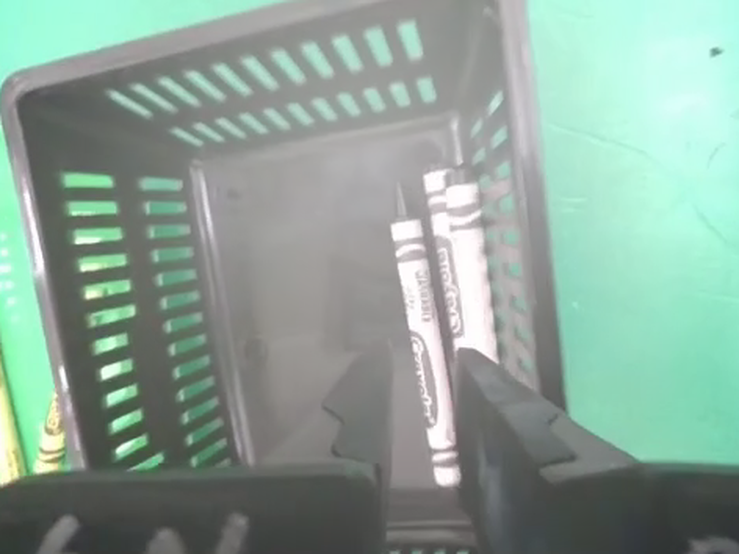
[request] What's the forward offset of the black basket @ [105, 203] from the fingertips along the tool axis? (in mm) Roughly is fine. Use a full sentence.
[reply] Moving straight along its axis, the tool tip reaches the level of the black basket @ [105, 203] after 32 mm.
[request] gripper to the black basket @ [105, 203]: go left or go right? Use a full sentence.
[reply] From the hand's current position, the black basket @ [105, 203] is to the left.
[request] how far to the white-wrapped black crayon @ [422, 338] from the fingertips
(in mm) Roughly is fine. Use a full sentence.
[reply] Measured at the fingertips, my distance to the white-wrapped black crayon @ [422, 338] is 29 mm.
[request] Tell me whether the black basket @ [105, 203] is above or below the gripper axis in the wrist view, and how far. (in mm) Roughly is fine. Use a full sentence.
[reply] The end-effector-frame vertical offset from the gripper line to the black basket @ [105, 203] comes out to 29 mm up.
